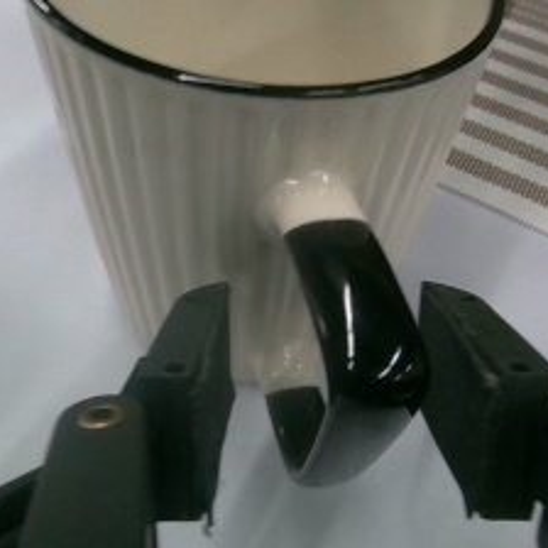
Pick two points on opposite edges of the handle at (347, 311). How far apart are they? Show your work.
Real size ≈ 5.0 cm
Edge pixels: (347, 192), (347, 478)
Apparent size = 478 − 192 = 286 px
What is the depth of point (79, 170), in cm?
10.5
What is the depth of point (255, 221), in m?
0.09
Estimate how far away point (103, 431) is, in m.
0.07
